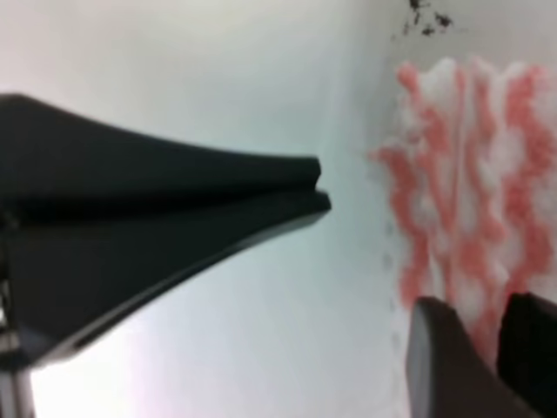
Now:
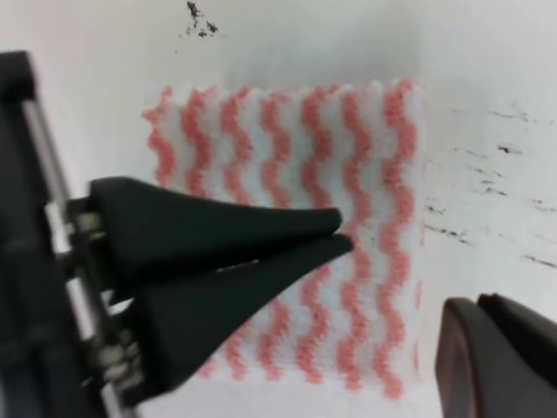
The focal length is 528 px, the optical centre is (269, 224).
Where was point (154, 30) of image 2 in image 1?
[356, 33]
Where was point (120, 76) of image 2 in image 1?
[307, 99]
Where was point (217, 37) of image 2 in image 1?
[452, 33]
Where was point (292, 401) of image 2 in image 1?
out of view
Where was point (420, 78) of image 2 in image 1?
out of view
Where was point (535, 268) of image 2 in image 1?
out of view
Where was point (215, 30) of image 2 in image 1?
[448, 23]
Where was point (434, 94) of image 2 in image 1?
out of view
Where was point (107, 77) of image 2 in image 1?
[289, 103]
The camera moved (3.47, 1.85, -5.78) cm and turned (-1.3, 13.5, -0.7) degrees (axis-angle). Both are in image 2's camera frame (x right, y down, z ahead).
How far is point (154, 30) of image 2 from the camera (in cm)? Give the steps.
Match in image 1: (356, 33)
Lens distortion: small
Corrected for the turn = (356, 33) rotated by (1.3, -13.5, 0.7) degrees = (233, 22)
Parallax in x = 233 - 154 = 79 px
Pixels from centre = 233 - 269 = -36 px
Depth = (focal length * move right - pixels from centre * move ahead) / parallax = (528 * 3.47 - (-36) * (-5.78)) / 79 = (1832.16 - 208.08) / 79 = 1624.08 / 79 = 20.6 cm
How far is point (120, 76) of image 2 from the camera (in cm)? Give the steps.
Match in image 1: (307, 99)
Lens distortion: small
Corrected for the turn = (307, 99) rotated by (1.3, -13.5, 0.7) degrees = (183, 85)
Parallax in x = 183 - 120 = 63 px
Pixels from centre = 183 - 269 = -86 px
Depth = (focal length * move right - pixels from centre * move ahead) / parallax = (528 * 3.47 - (-86) * (-5.78)) / 63 = (1832.16 - 497.08) / 63 = 1335.08 / 63 = 21.2 cm
